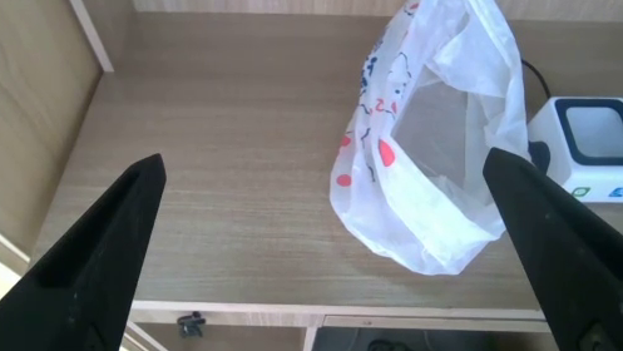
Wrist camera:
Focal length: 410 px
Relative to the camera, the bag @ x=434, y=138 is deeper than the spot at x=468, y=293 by 11.0 centimeters.
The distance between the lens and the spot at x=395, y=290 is 41.6 centimeters.
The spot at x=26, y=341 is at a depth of 6.4 centimeters.
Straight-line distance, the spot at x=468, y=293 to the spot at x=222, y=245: 25.0 centimeters.
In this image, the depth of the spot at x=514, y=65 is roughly 50.2 centimeters.
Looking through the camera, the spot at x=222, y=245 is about 42.8 centimeters away.
